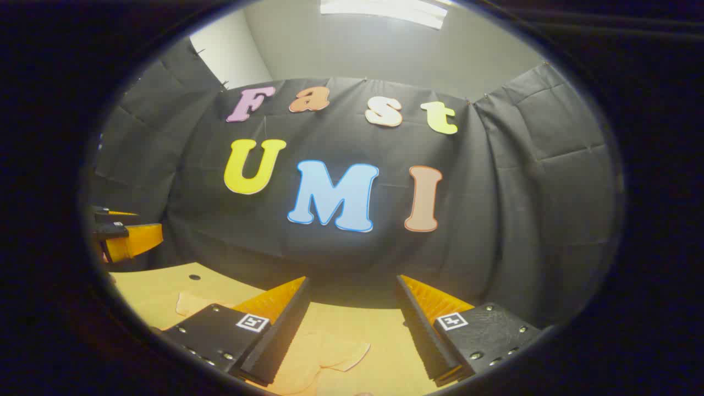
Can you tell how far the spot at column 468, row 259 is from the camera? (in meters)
0.622 meters
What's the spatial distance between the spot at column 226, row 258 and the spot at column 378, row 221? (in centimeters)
66.9 centimeters
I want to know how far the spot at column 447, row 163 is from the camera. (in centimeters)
70.2 centimeters
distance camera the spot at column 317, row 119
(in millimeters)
744 millimeters
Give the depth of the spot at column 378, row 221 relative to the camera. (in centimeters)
64.5 centimeters
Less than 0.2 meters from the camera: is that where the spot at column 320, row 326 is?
No
